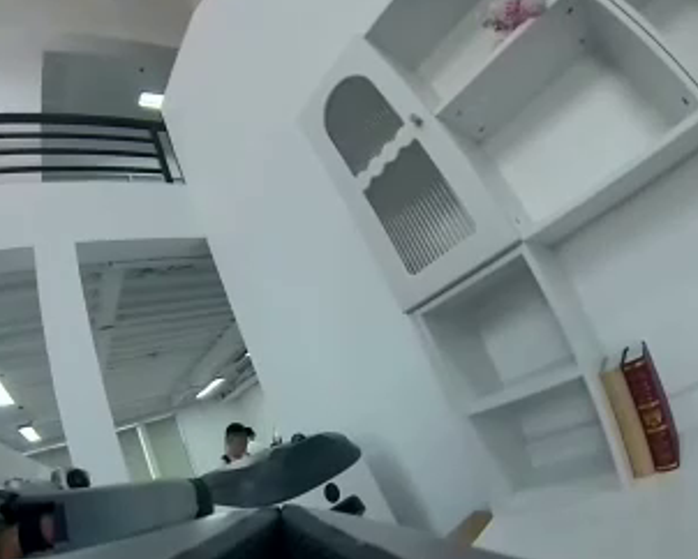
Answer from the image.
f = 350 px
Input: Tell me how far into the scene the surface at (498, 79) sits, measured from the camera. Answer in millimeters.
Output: Approximately 693 millimeters
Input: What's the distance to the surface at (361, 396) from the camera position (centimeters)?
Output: Approximately 123.4 centimeters
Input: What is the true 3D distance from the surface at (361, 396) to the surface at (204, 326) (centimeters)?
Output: Approximately 300.1 centimeters
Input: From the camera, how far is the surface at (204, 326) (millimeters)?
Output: Approximately 3709 millimeters
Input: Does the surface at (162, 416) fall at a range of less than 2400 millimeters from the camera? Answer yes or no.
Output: No
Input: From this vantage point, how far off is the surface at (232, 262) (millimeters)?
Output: Approximately 1813 millimeters
